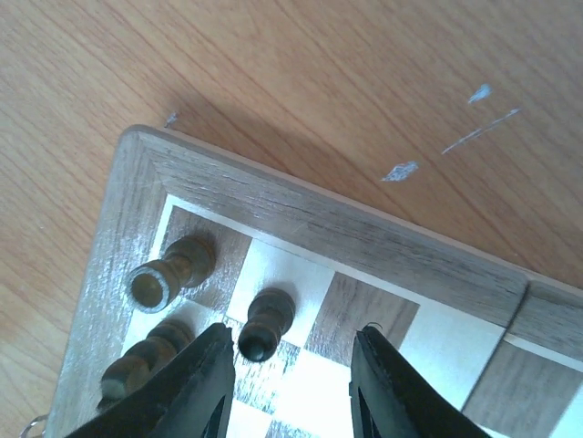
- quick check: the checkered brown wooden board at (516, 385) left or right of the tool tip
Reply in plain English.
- Looks like right.
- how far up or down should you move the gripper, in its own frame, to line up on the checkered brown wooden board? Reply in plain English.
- That's 0.027 m down, gripper frame.
